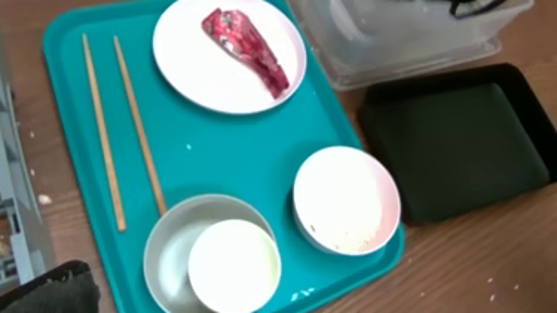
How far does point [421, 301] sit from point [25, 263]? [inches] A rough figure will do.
approx. 15 inches
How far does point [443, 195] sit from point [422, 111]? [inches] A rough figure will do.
approx. 5 inches
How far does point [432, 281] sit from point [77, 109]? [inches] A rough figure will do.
approx. 17 inches
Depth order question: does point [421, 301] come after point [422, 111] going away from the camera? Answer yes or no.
no
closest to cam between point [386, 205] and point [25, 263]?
point [25, 263]
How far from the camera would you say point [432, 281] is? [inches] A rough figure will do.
approx. 22 inches
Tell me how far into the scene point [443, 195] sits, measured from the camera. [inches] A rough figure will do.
approx. 23 inches
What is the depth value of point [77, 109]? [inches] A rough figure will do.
approx. 21 inches
